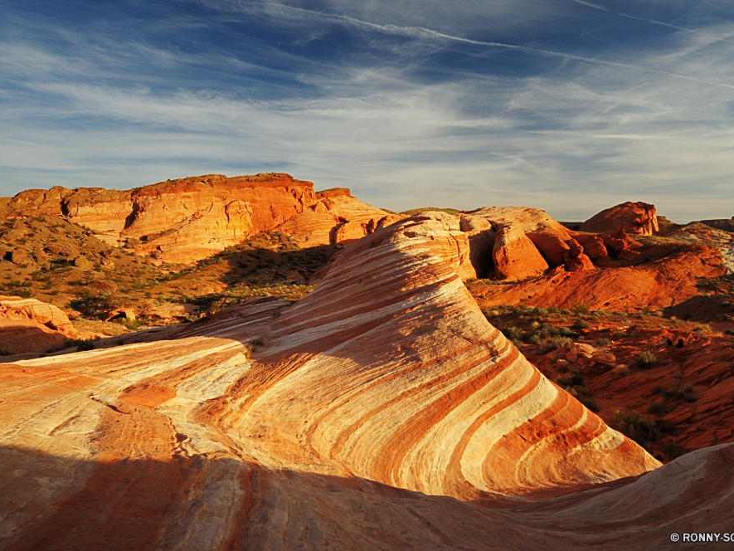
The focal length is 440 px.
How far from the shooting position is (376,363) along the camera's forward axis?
8.63 meters

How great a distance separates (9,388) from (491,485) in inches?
274

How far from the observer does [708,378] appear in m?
13.3

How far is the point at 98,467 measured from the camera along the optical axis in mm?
3805

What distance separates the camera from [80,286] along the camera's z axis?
3134cm

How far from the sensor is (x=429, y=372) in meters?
8.40

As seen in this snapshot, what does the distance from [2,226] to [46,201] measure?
41.3 ft

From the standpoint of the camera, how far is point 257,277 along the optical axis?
43748 millimetres

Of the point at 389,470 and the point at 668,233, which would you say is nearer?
the point at 389,470

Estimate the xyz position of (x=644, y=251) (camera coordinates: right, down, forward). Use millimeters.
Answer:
(26635, -2341, 40751)

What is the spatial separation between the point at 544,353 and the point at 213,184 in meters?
50.3

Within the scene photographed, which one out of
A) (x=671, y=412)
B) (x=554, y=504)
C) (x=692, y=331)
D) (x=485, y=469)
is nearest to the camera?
(x=554, y=504)

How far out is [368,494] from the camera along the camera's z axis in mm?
4862

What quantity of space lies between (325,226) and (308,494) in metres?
57.6

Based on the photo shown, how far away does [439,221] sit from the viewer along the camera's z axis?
13949 millimetres

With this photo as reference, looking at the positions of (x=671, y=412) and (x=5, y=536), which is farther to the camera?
(x=671, y=412)

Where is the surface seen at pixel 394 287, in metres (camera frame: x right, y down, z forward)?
(0.67, 0.29, 10.57)

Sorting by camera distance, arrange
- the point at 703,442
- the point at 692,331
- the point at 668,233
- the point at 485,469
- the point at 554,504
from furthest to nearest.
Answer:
the point at 668,233 > the point at 692,331 > the point at 703,442 > the point at 485,469 > the point at 554,504

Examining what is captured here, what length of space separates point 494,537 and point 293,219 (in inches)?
2300

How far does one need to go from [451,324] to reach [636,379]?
365 inches

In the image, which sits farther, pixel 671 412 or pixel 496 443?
pixel 671 412

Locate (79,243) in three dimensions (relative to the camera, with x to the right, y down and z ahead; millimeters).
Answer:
(-25966, -2884, 40506)

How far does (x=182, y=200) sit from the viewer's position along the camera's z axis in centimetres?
5368
